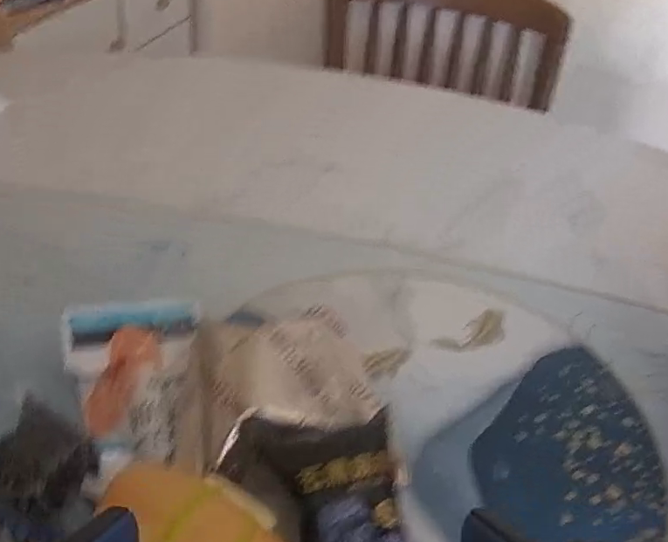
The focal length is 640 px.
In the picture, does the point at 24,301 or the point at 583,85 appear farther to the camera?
the point at 583,85

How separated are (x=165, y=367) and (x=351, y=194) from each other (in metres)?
0.202

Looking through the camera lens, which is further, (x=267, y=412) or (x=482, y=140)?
(x=482, y=140)

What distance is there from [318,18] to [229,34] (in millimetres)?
181

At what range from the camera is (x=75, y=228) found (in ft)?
1.260

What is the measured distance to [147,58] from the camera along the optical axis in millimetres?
635

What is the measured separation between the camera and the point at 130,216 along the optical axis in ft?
1.300

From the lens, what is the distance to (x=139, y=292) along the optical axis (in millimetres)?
338

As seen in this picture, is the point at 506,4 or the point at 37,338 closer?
the point at 37,338

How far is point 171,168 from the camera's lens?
0.447 m

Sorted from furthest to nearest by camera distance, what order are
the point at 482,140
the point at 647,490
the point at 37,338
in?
1. the point at 482,140
2. the point at 37,338
3. the point at 647,490

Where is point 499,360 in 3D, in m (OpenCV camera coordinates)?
(0.082, 0.043, 0.319)

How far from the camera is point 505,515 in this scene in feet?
0.803

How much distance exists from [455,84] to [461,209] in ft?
2.692

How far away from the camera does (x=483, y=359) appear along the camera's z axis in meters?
0.319

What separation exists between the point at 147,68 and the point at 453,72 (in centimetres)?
70.9

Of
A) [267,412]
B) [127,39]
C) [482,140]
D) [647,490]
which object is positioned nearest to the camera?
[267,412]

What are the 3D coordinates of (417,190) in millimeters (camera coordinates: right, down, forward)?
(57, -56, 448)

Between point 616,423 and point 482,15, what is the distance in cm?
95.2

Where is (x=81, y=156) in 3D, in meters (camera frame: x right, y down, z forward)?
(-0.185, -0.089, 0.459)

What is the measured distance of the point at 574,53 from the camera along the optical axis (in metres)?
1.112

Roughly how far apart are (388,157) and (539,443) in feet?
0.876

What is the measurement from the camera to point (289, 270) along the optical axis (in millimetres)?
364
